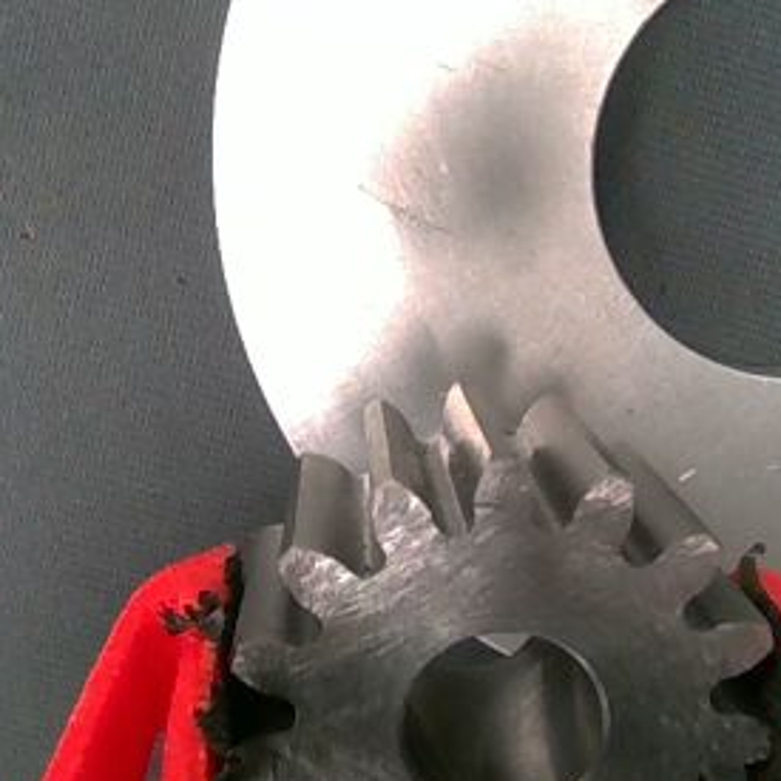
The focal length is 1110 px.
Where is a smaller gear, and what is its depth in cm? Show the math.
Position in the image: (501, 629)
Opposite edges: (233, 668), (710, 693)
Size in pixels = √((710 - 233)² + (693 - 668)²) = 478 px
Actual size ≈ 3.5 cm
Distance = focal length × actual size / size in pixels = 1110 × 3.5 / 478 = 8.1 cm
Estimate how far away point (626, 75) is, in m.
0.13
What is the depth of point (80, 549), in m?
0.14
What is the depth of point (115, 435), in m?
0.14
